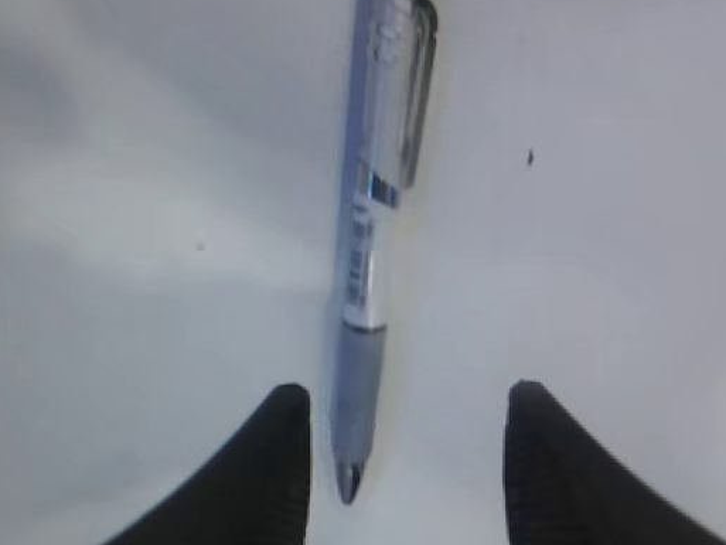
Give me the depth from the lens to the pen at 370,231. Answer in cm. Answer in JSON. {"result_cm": 16.9}
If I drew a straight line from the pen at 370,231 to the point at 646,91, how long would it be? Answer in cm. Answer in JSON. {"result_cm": 7.5}
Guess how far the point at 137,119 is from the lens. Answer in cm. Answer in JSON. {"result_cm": 16.4}
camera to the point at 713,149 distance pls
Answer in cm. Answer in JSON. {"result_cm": 17.2}
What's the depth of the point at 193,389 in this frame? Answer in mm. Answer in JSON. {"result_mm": 189}
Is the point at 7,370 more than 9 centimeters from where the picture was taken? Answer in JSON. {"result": true}
